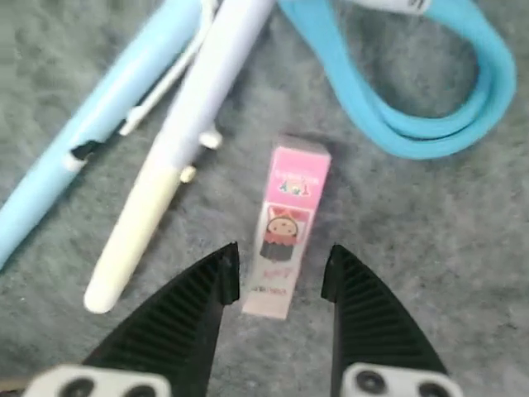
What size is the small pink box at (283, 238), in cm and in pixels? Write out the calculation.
True size ~ 6.1 cm
Endpoints: (267, 317), (305, 139)
Apparent size = sqrt((305 - 267)**2 + (317 - 139)**2) = 182 px
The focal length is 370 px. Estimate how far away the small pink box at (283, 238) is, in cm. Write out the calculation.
Depth = focal length * true size / apparent size = 370 * 6.1 / 182 = 12.4 cm
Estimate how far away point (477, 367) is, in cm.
16.0
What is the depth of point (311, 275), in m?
0.140
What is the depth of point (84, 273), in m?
0.138
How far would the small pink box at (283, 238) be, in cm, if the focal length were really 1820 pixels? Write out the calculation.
Depth = focal length * true size / apparent size = 1820 * 6.1 / 182 = 61.0 cm
